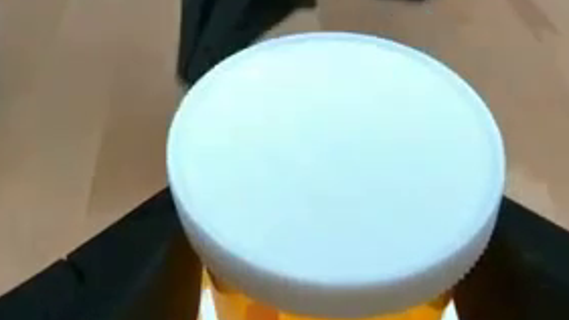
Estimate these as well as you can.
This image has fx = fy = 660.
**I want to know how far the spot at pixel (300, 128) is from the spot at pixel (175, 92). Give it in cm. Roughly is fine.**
~33 centimetres

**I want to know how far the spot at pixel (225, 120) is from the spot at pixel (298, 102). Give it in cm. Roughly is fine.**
~1 centimetre

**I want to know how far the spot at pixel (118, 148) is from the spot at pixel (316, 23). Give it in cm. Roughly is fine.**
~17 centimetres

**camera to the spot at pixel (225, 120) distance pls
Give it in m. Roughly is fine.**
About 0.09 metres.

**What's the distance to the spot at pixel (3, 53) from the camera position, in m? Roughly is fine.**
The camera is 0.45 metres from the spot at pixel (3, 53).

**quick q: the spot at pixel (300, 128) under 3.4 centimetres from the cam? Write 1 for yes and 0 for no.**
0

